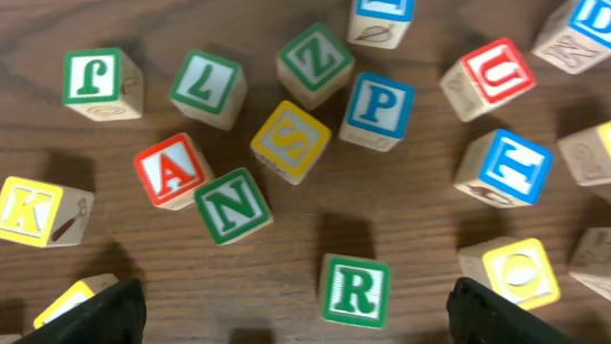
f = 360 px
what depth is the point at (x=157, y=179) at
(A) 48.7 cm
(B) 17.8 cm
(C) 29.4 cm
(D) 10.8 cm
B
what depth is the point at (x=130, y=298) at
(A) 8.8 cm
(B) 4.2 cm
A
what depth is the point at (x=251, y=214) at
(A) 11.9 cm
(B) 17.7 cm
B
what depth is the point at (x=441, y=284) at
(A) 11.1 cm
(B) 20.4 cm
B
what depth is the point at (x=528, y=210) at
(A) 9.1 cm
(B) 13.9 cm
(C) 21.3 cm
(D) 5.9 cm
C
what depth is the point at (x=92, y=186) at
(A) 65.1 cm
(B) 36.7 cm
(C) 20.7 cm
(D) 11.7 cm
C
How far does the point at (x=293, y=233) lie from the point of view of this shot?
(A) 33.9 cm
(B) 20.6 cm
B
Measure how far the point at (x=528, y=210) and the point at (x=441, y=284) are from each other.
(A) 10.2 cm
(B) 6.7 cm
B
